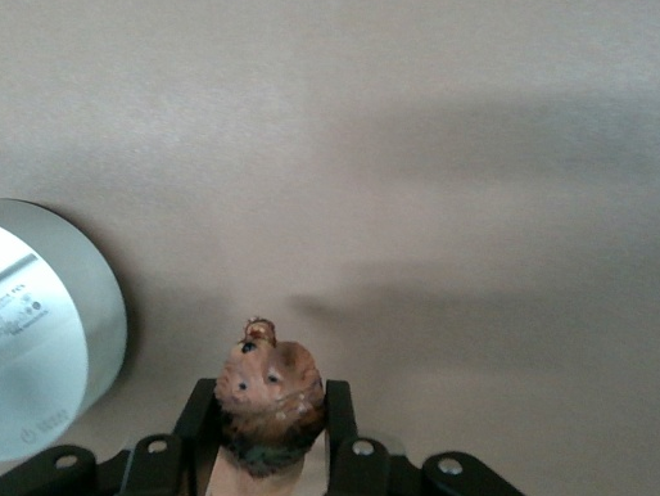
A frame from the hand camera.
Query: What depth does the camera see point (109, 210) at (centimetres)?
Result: That's 22.6 centimeters.
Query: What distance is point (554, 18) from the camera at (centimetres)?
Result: It's about 19.7 centimeters away.
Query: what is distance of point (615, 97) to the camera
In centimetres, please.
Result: Maybe 20.3 centimeters.
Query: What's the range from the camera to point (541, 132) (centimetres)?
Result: Estimated at 20.7 centimeters.
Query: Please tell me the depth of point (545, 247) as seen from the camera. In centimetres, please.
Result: Roughly 21.8 centimeters.
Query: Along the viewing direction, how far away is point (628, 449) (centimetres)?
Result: 23.6 centimeters, roughly.
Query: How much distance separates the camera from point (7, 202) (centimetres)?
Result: I'd estimate 22.1 centimeters.
